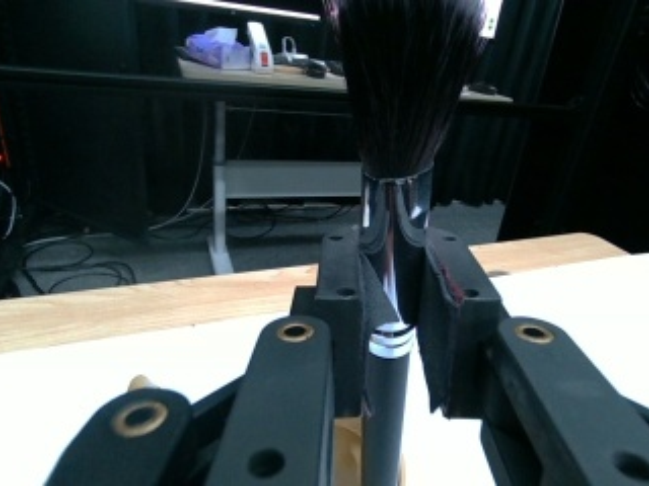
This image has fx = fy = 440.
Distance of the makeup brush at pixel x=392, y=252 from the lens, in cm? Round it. 9 centimeters
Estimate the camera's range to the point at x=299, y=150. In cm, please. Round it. 178 centimeters
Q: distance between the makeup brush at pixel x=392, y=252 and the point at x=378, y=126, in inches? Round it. 1 inch
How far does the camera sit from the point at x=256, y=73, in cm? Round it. 113 centimeters
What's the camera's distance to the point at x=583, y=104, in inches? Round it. 52 inches
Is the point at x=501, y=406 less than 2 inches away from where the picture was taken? no
